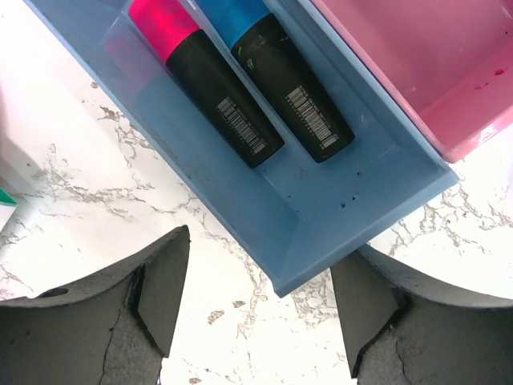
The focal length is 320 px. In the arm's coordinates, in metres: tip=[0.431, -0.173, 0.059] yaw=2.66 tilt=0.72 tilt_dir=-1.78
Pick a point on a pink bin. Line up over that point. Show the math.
Pink bin: pixel (433, 65)
Spot straight below the gripper: (257, 232)
Error right in the image ≈ 0.080 m
Error up in the image ≈ 0.079 m
Image right, in the arm's axes = (cos(yaw), sin(yaw)) = (cos(2.66), sin(2.66)) = (-0.886, 0.463)
Image up, in the arm's axes = (-sin(yaw), cos(yaw)) = (-0.463, -0.886)
Move = error right × image right + error up × image up = 0.080 × (-0.886, 0.463) + 0.079 × (-0.463, -0.886) = (-0.107, -0.033) m
New position = tip + move = (0.431, -0.173) + (-0.107, -0.033) = (0.324, -0.206) m
Distance to move = √((-0.107)² + (-0.033)²) = 0.112 m
Lined up before the move (within 0.02 m)? 0.112 ≥ 0.02, so no
